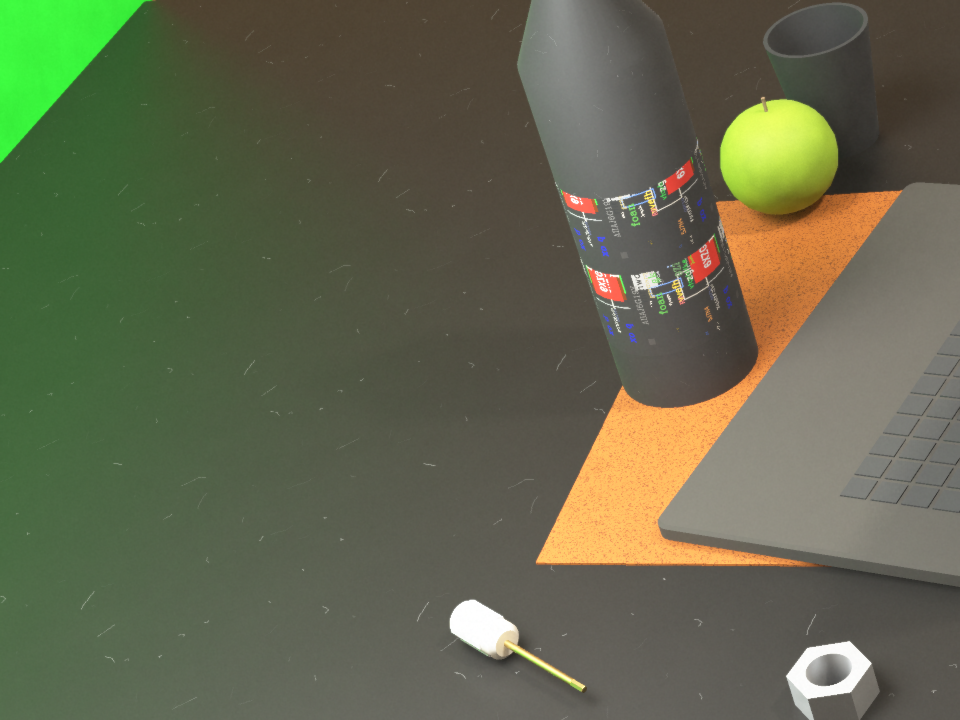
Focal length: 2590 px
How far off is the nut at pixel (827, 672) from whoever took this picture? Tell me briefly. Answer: About 1.34 meters from the camera.
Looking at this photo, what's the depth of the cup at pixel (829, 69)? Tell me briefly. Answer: About 1.72 meters from the camera.
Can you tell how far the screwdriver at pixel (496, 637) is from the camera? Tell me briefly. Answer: About 1.43 meters from the camera.
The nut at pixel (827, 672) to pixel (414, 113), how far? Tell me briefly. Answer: Approximately 0.79 meters.
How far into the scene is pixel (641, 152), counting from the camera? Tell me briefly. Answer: Estimated at 1.49 meters.
